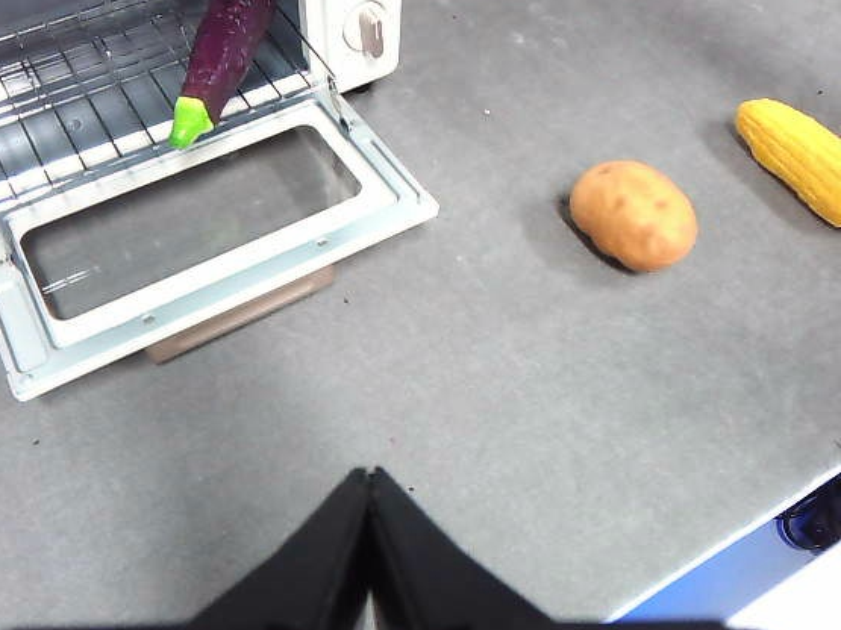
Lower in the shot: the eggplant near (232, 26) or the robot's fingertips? The robot's fingertips.
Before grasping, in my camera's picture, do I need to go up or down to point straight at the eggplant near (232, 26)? Up.
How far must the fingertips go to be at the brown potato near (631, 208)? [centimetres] About 40.1 centimeters.
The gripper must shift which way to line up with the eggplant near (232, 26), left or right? Left.
